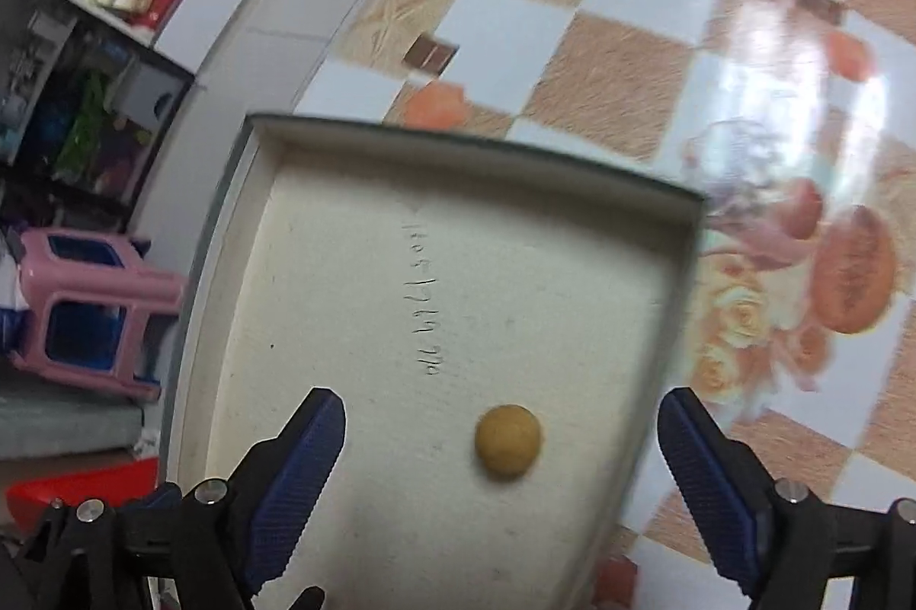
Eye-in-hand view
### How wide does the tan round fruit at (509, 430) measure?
Maybe 2.3 cm.

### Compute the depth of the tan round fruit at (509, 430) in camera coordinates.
The camera is 15.4 cm from the tan round fruit at (509, 430).

